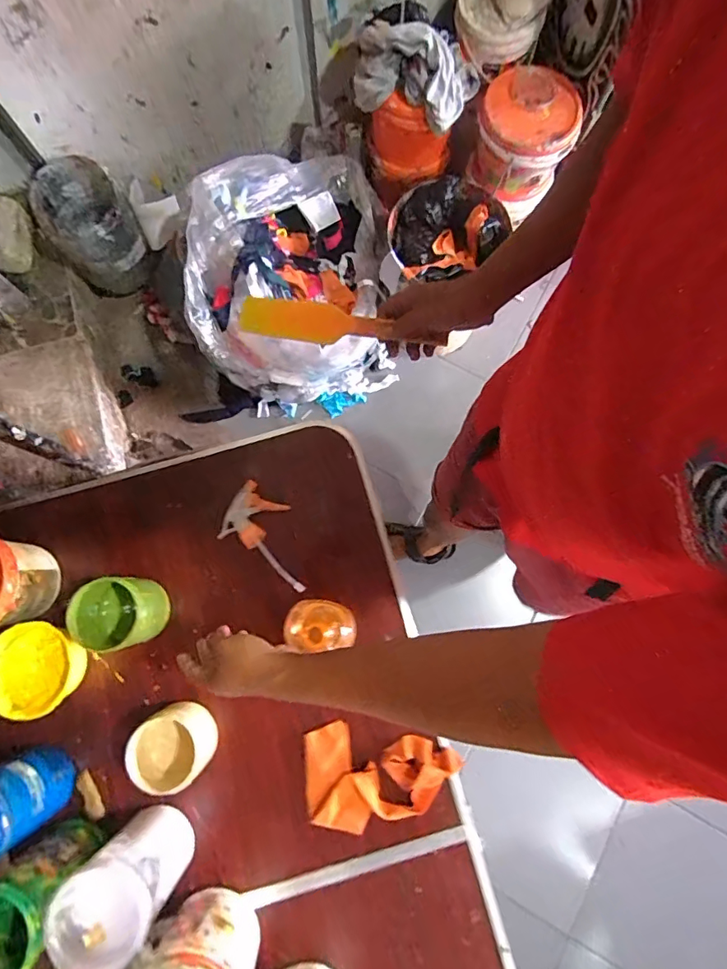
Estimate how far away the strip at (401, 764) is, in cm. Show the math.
Edges: (304, 767), (462, 767)
True span ~ 20.9 cm
Span in the image = 462 - 304 = 158 px
Focal length ~ 490 px
Depth = focal length * true span / span in the image = 490 * 20.9 / 158 = 64.8 cm
